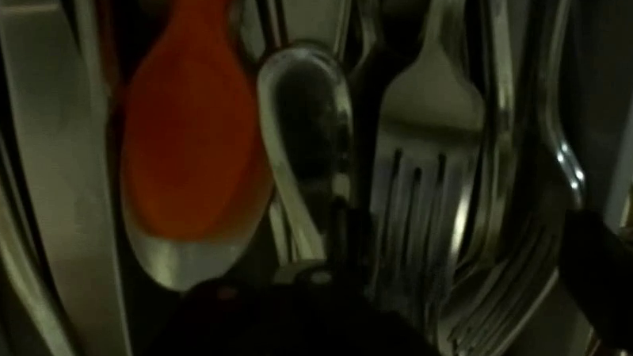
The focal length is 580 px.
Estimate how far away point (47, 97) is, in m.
0.139
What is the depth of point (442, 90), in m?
0.157
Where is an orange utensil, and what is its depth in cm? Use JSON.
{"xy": [196, 181], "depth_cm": 15.1}
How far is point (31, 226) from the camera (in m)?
0.160
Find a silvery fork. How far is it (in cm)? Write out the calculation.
Position in the image: (432, 102)
Edges: (382, 99), (483, 116)
Size in pixels = √((483 − 382)² + (116 − 99)²) = 102 px
True size ≈ 2.9 cm
Depth = focal length × true size ÷ size in pixels = 580 × 2.9 ÷ 102 = 16.5 cm
